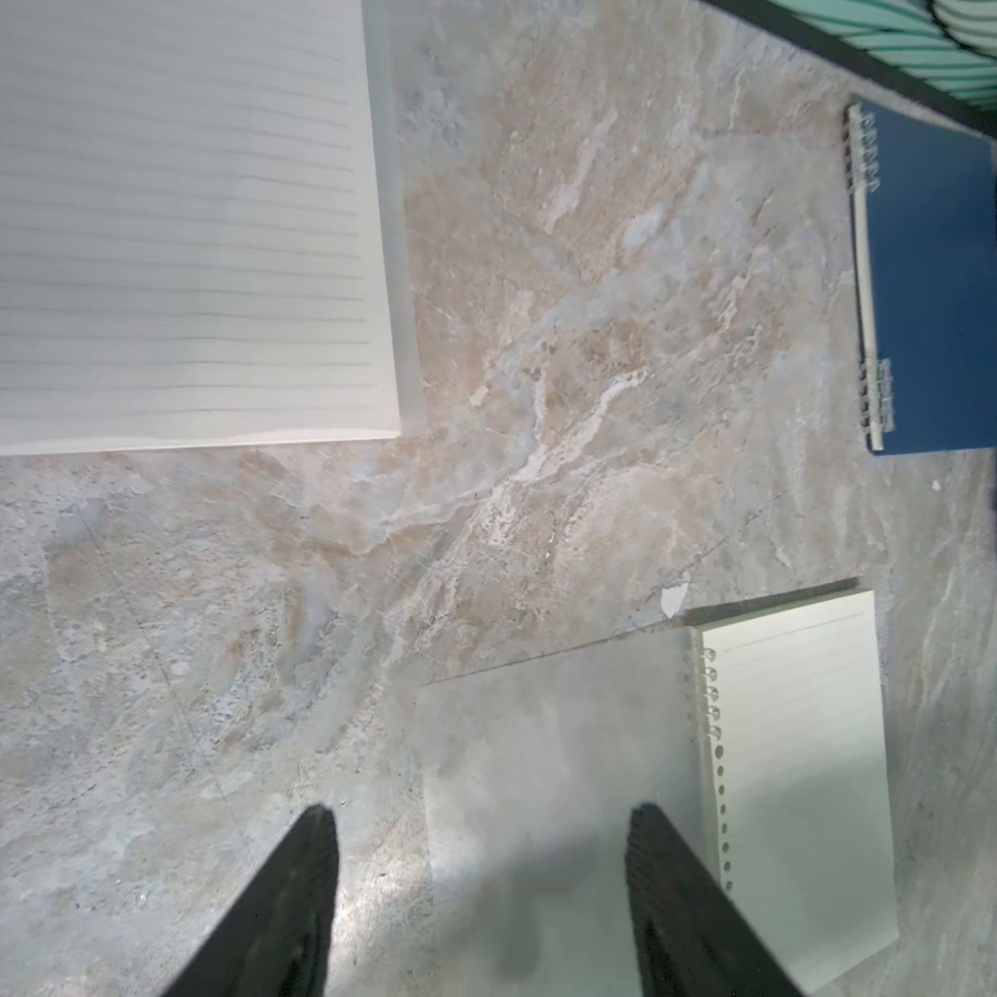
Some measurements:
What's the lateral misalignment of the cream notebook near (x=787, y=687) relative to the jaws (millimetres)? Right 177 millimetres
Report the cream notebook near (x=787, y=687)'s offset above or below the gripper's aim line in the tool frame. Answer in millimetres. Down 145 millimetres
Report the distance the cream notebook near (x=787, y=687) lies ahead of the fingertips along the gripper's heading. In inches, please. 7.2 inches
